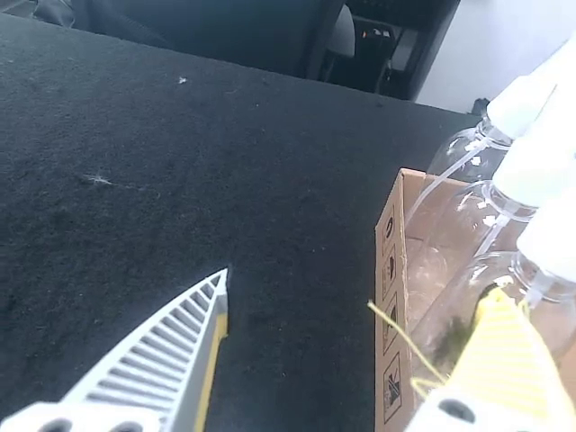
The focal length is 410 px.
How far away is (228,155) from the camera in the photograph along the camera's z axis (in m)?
0.33

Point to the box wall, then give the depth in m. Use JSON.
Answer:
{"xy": [392, 270], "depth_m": 0.216}

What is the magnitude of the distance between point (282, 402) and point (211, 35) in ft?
2.00

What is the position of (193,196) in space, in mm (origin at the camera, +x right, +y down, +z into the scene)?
(-60, -10, 288)

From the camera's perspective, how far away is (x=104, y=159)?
0.995ft

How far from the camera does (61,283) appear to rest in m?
0.23

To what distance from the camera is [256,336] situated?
218mm

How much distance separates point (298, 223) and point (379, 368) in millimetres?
110

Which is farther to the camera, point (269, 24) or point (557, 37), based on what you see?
point (557, 37)

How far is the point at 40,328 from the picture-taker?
0.20 metres

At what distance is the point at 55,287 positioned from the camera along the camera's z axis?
223 millimetres

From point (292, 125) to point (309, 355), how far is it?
0.22 metres

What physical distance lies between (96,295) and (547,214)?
209mm

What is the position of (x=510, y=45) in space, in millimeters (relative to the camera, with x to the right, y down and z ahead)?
(811, -578, 1432)

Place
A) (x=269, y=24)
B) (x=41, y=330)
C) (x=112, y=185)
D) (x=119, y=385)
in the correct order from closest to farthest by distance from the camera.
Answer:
(x=119, y=385) < (x=41, y=330) < (x=112, y=185) < (x=269, y=24)

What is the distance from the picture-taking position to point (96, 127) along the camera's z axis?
12.98 inches

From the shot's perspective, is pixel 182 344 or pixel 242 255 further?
pixel 242 255

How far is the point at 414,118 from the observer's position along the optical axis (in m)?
0.41
